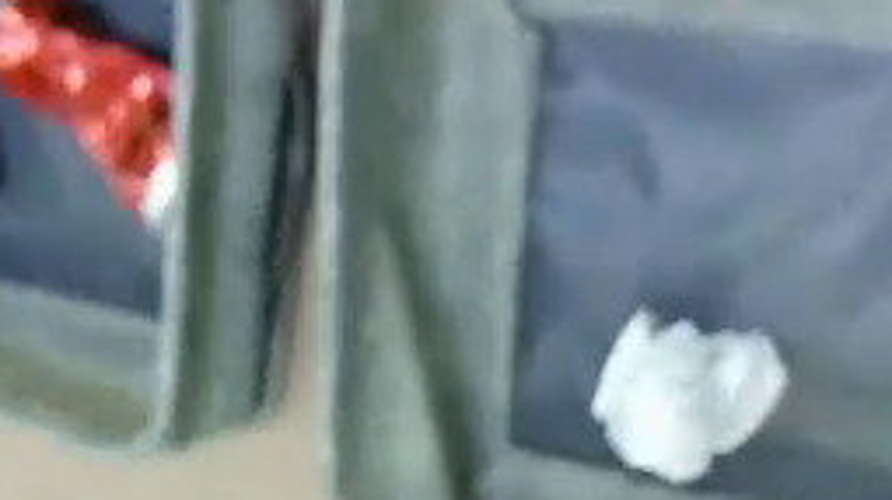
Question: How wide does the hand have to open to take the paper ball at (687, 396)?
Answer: Approximately 5.6 cm.

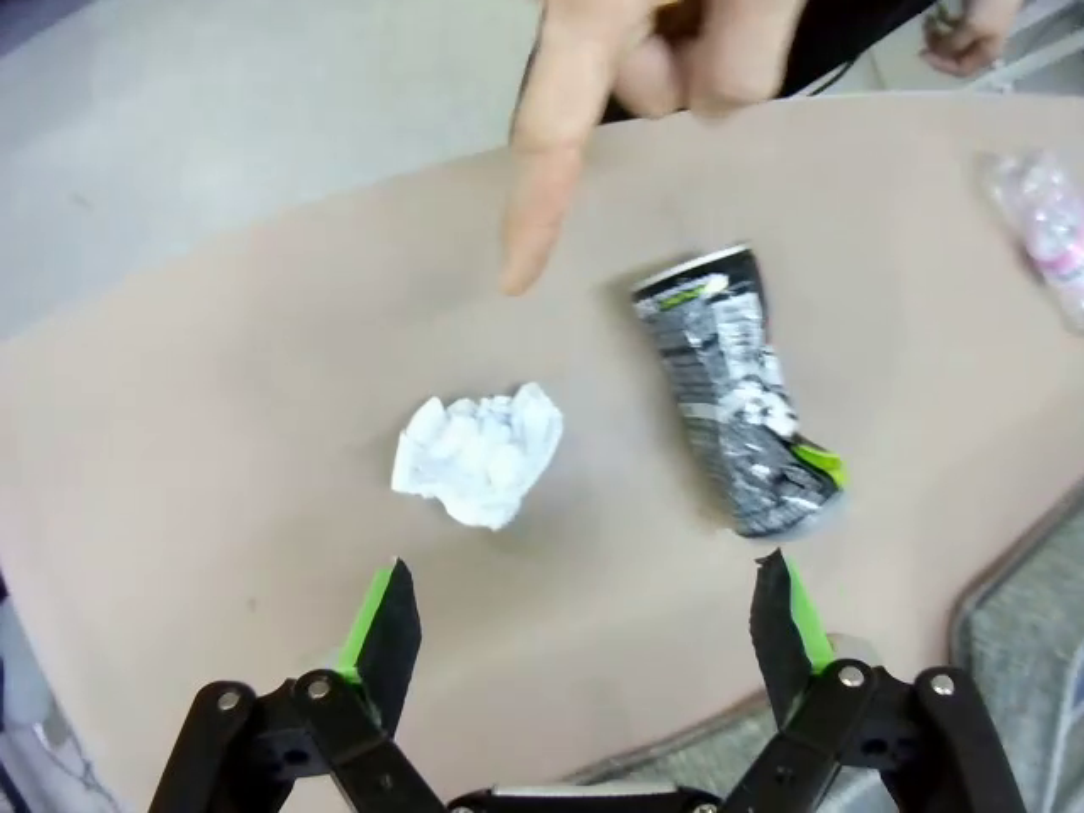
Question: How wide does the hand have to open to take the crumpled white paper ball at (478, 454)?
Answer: Approximately 5.2 cm.

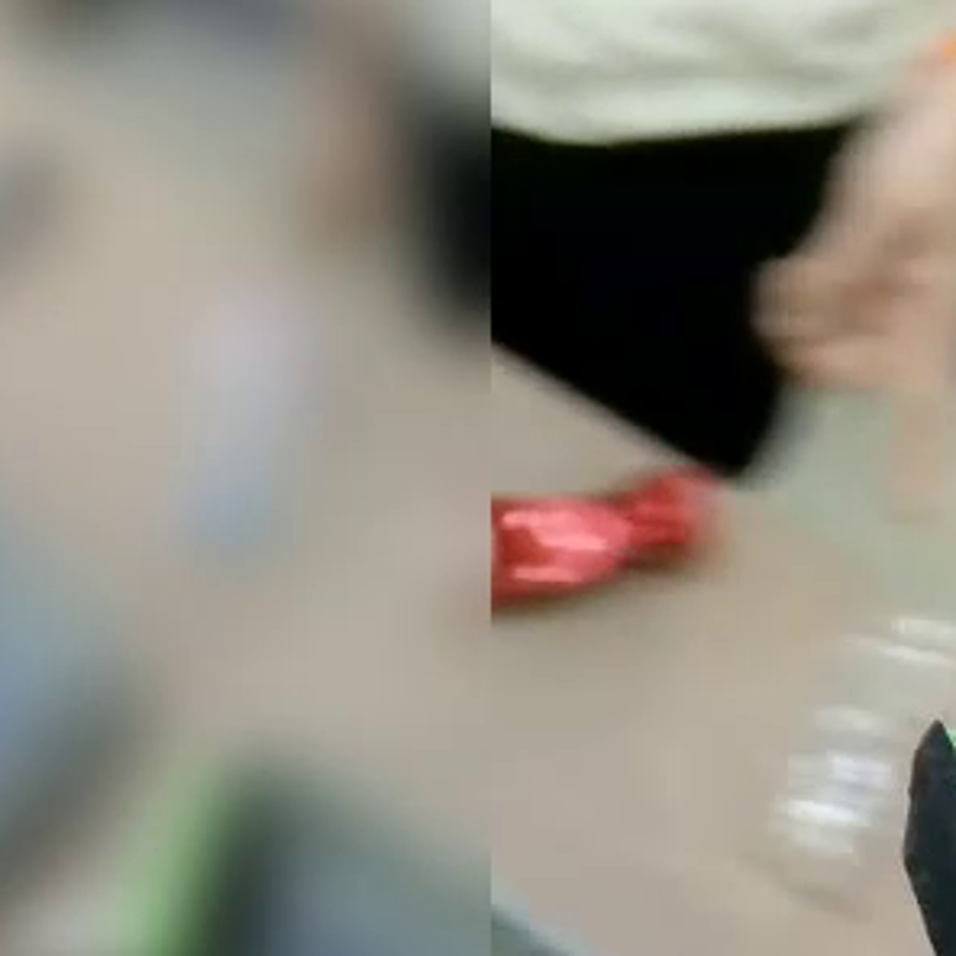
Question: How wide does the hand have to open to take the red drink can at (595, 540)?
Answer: Approximately 4.4 cm.

